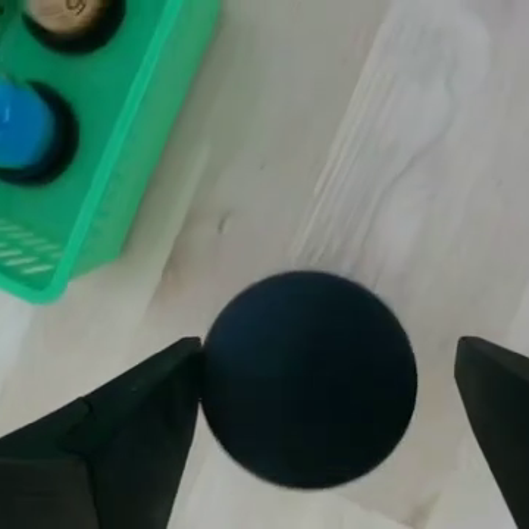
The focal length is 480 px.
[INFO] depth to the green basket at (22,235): 19.8 cm
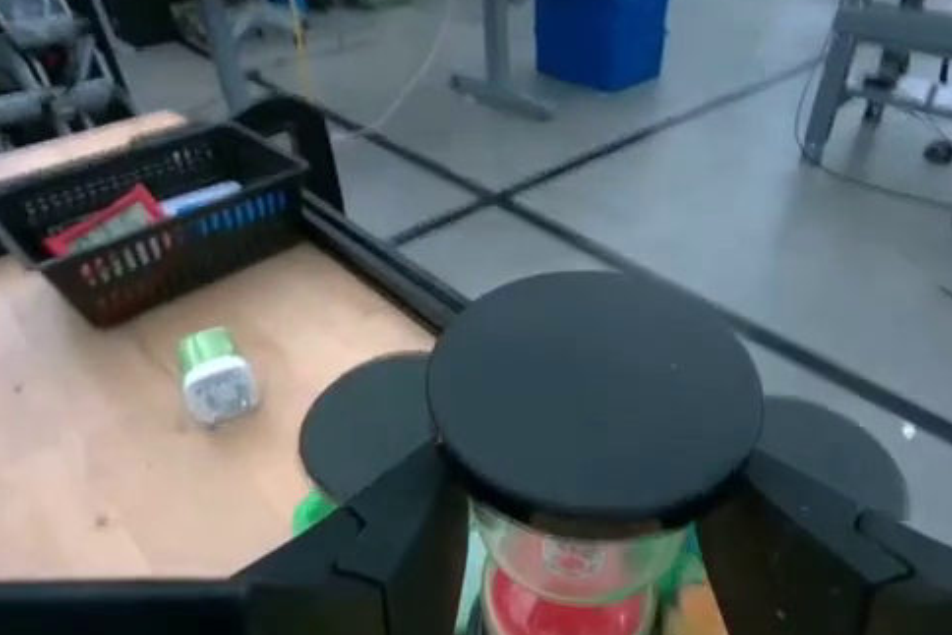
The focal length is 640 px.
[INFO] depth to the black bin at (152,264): 34.6 cm
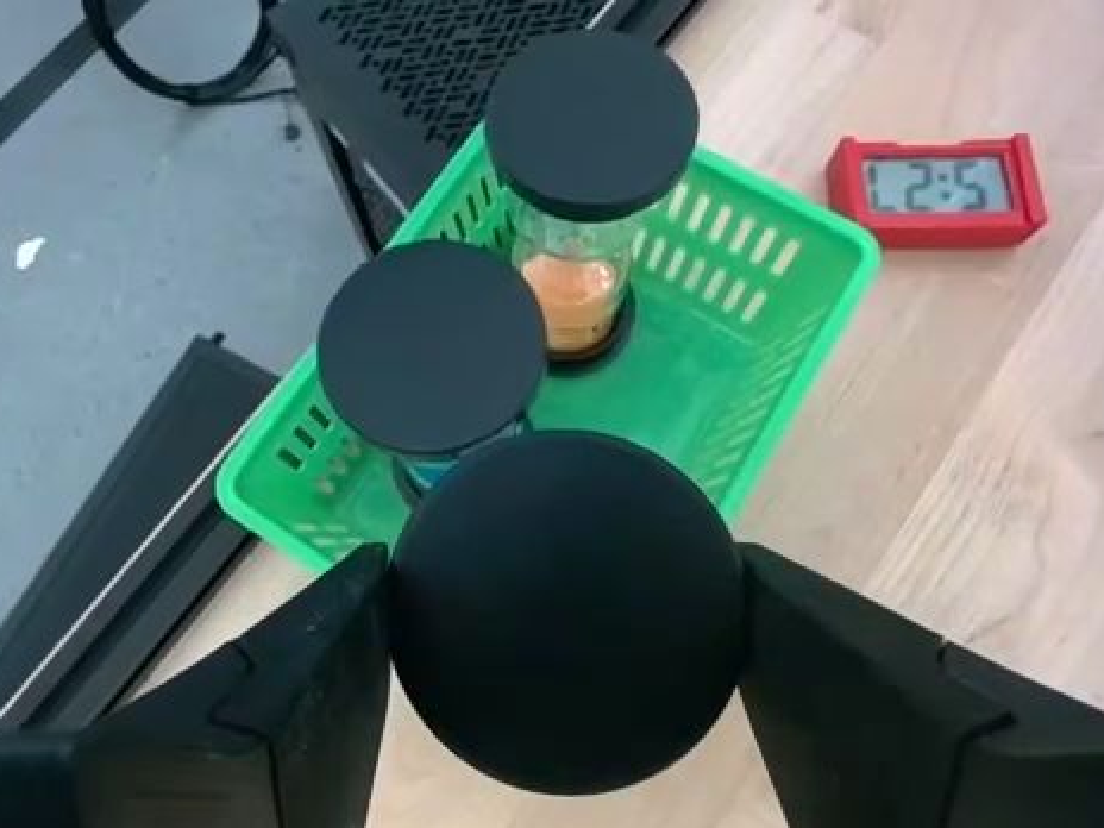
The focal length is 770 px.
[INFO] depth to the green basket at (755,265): 22.1 cm
